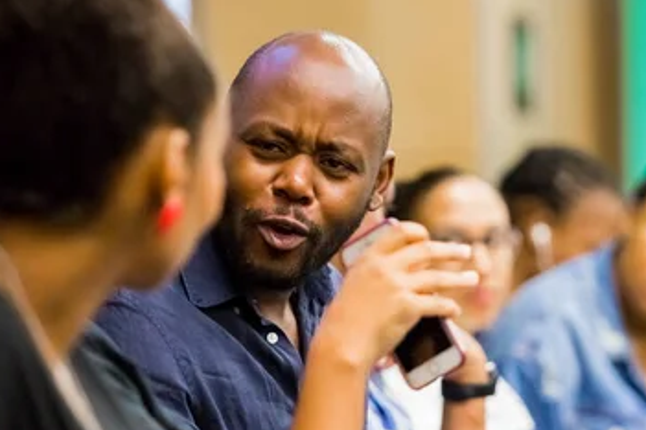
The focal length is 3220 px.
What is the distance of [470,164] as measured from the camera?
7584 mm

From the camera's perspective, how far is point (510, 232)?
5904mm

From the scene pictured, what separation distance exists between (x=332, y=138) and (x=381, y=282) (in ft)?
1.40

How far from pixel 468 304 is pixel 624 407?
340mm

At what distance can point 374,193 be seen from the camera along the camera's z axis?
3.37m

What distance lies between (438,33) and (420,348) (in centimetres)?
408

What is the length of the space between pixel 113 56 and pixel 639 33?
6840 mm

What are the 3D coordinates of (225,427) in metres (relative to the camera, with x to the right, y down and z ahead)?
(-0.09, 0.19, 2.93)

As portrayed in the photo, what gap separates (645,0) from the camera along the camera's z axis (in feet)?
28.9

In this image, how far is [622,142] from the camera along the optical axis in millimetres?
9149

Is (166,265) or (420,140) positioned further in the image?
(420,140)

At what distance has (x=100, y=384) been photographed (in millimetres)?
2285

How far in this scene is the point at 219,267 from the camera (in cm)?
309

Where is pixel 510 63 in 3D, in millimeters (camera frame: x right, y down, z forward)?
(492, -398, 8446)

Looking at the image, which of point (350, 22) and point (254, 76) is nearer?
point (254, 76)

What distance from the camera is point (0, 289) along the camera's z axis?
2.01 m

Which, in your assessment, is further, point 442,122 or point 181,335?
point 442,122

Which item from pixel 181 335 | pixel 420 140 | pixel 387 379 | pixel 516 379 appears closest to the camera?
pixel 181 335

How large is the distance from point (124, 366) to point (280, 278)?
2.03 ft

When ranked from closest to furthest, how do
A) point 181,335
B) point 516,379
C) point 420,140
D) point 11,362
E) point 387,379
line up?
point 11,362 → point 181,335 → point 387,379 → point 516,379 → point 420,140

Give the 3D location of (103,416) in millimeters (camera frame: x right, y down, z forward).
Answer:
(-152, 139, 2233)

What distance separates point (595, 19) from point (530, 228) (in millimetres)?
2713

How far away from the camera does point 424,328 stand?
137 inches
